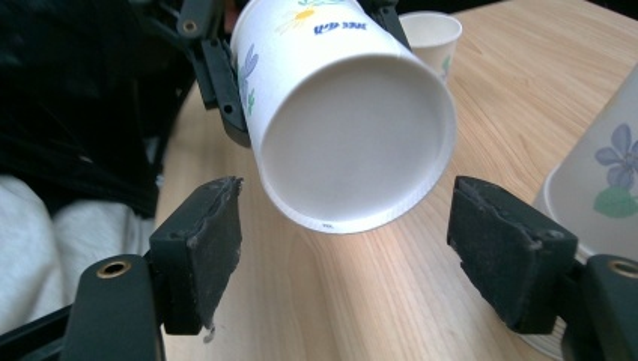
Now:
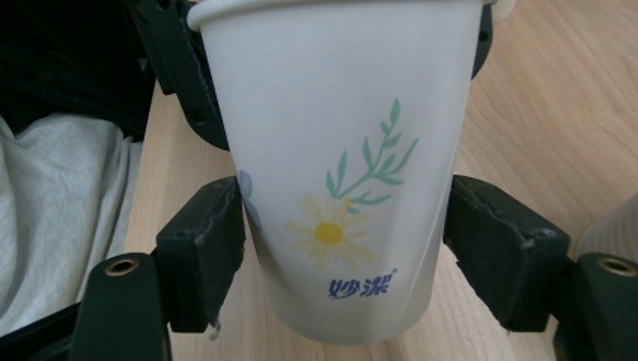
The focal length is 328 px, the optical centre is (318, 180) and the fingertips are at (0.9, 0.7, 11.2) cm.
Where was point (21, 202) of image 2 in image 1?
[63, 275]
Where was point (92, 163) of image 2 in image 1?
[115, 240]
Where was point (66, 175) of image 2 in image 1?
[97, 251]
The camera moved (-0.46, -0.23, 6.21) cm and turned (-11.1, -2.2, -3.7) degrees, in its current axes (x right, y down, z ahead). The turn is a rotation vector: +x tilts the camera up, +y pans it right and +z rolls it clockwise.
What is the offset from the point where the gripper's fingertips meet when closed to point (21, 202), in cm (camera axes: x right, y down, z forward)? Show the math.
In image 1: (63, 275)
Lens distortion: small
With the camera's turn undone = (63, 275) rotated by (11.1, 2.2, 3.7) degrees = (87, 192)
Parallax in x = 87 - 21 = 66 px
Pixels from centre = 87 - 318 = -231 px
Depth = (focal length * move right - pixels from centre * move ahead) / parallax = (328 * (-0.46) - (-231) * 6.21) / 66 = (-150.88 - (-1434.51)) / 66 = 1283.63 / 66 = 19.4 cm
Right of the camera = (x - centre x) * depth / focal length = (21 - 318) * 19.4 / 328 = -17.6 cm
Down from the camera = (y - centre y) * depth / focal length = (202 - 180) * 19.4 / 328 = 1.3 cm
Offset = (right, down, depth) - fingertips = (-17.6, 1.3, 19.4) - (0.9, 0.7, 11.2) = (-18.5, 0.6, 8.2) cm
Between the fingers? no
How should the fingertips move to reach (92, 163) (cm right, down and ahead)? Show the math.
In image 1: (115, 240)
Lens distortion: small
With the camera's turn undone = (115, 240) rotated by (11.1, 2.2, 3.7) degrees = (133, 163)
Parallax in x = 133 - 92 = 41 px
Pixels from centre = 133 - 318 = -185 px
Depth = (focal length * move right - pixels from centre * move ahead) / parallax = (328 * (-0.46) - (-185) * 6.21) / 41 = (-150.88 - (-1148.85)) / 41 = 997.97 / 41 = 24.3 cm
Right of the camera ~ -16.9 cm
Down from the camera ~ -1.3 cm
Offset = (right, down, depth) - fingertips = (-16.9, -1.3, 24.3) - (0.9, 0.7, 11.2) = (-17.8, -2.0, 13.1) cm
Between the fingers? no
